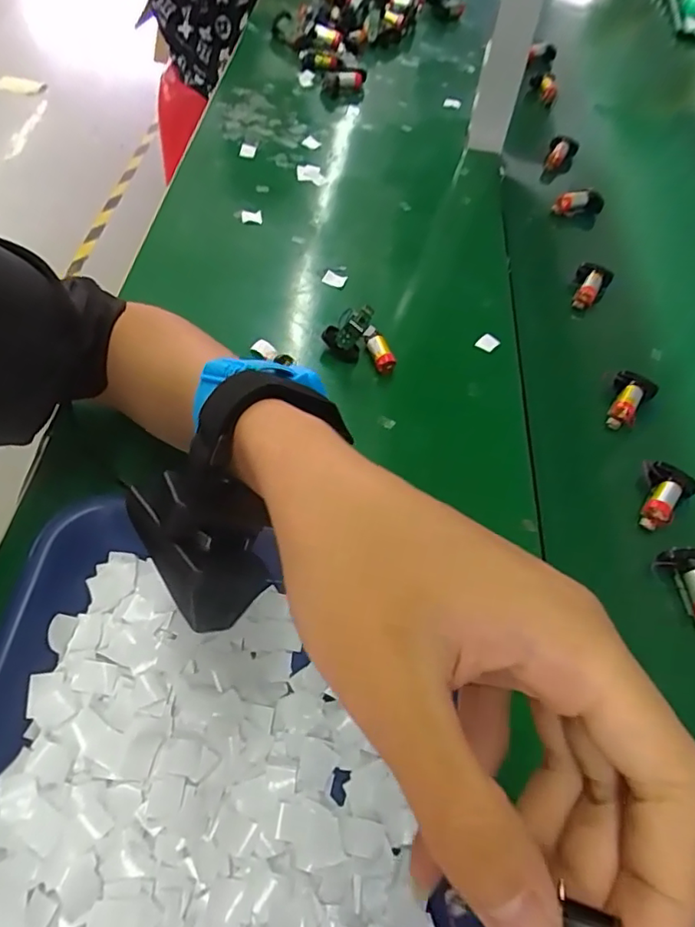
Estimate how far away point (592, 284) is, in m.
0.514
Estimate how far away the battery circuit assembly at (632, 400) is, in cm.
45.0
